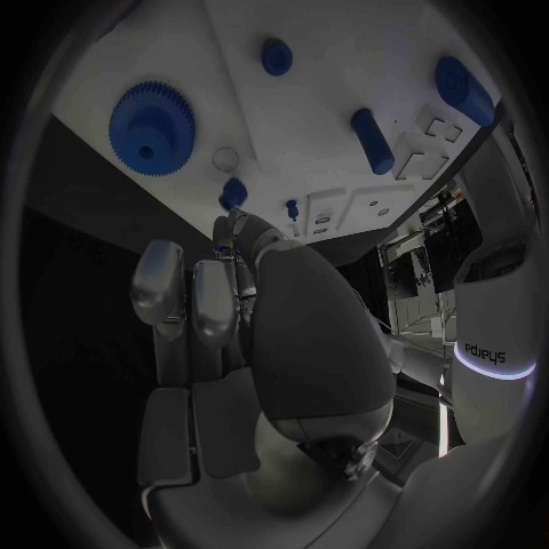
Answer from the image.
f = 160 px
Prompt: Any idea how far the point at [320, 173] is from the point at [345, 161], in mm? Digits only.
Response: 29

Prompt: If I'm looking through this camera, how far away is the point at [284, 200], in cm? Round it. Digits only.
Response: 19

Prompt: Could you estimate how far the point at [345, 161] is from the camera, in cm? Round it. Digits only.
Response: 13

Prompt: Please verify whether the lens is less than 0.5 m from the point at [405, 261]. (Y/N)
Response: N

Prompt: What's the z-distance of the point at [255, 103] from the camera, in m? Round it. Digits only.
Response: 0.07

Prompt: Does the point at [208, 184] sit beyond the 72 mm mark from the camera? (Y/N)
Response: Y

